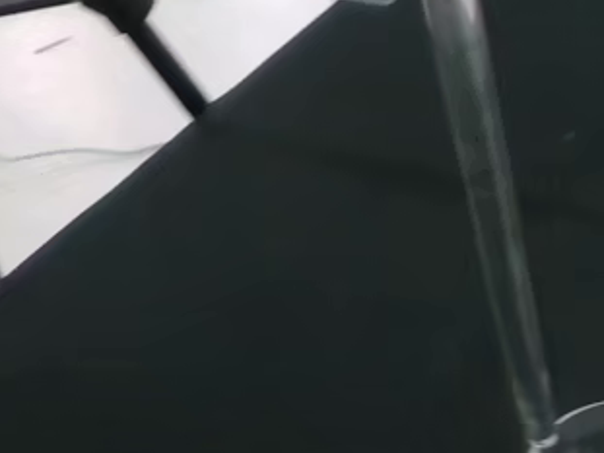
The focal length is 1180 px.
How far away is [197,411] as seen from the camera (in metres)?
0.547

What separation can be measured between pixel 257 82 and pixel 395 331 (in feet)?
0.870

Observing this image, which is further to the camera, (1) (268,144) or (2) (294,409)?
(1) (268,144)

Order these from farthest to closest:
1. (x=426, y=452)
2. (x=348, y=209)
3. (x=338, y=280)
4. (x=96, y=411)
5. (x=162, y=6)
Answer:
(x=162, y=6) → (x=348, y=209) → (x=338, y=280) → (x=96, y=411) → (x=426, y=452)

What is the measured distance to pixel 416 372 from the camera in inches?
21.51

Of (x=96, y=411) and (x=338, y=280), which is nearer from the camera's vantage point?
(x=96, y=411)

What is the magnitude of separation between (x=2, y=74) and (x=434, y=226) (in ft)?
6.439

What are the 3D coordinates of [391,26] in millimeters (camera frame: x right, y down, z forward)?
(61, -138, 813)

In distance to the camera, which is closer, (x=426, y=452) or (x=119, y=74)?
(x=426, y=452)

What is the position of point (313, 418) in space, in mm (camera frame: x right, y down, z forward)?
(5, 86, 533)

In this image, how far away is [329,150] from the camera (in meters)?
0.702

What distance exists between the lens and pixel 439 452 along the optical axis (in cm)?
50.7

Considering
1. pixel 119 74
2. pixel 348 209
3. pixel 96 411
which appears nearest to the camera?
pixel 96 411

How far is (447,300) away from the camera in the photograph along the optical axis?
583mm

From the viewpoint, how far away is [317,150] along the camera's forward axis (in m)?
0.704

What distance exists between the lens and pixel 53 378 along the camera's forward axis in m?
0.580

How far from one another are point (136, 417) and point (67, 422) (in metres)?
0.034

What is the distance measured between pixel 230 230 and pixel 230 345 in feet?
0.305

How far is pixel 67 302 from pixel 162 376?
8.7cm

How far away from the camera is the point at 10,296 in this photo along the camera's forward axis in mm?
637

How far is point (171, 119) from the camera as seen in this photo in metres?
2.197

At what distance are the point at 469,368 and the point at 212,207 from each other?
19.7cm

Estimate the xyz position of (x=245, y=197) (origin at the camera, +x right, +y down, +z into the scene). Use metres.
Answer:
(-0.032, -0.017, 0.677)
